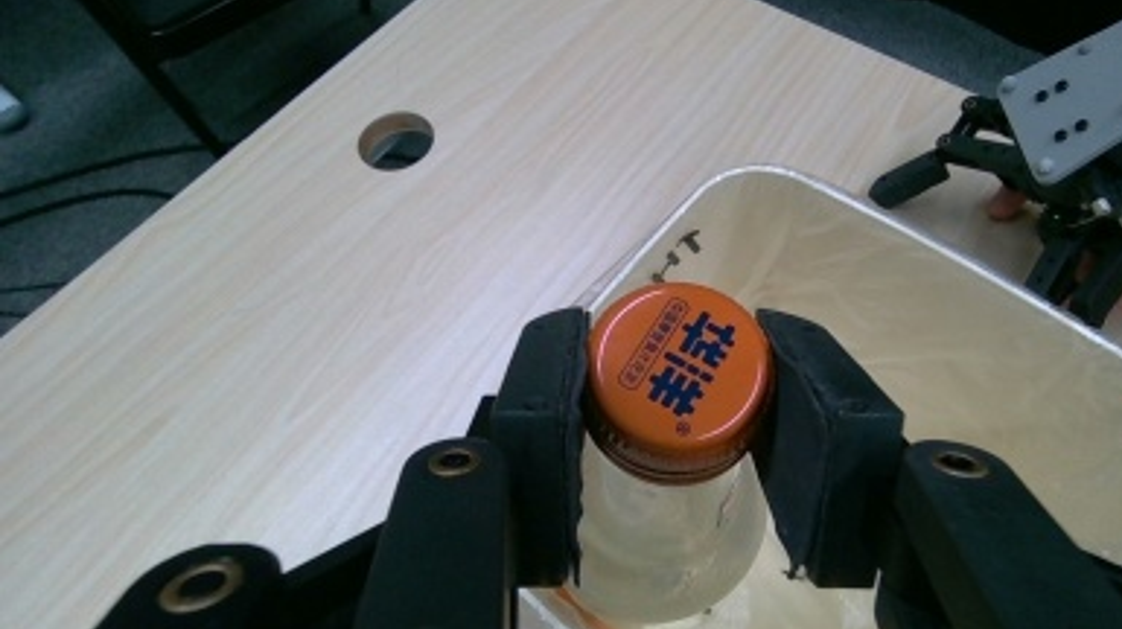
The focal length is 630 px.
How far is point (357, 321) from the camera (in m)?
0.353
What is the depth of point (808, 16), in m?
1.263
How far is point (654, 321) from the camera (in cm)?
9.5
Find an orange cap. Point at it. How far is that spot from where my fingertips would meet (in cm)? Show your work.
Where the fingertips would meet: pixel (675, 368), depth ≈ 11.2 cm
Orange cap: pixel (680, 368), depth ≈ 9.1 cm
Ahead = object depth − fingertip depth = 9.1 − 11.2 = -2.1 cm
Right of the fingertips ≈ -0.1 cm
Down from the fingertips ≈ -0.1 cm
Straight-line distance = √(ahead² + right² + down²) = √((-2.1)² + (-0.1)² + (-0.1)²) = 2.1 cm
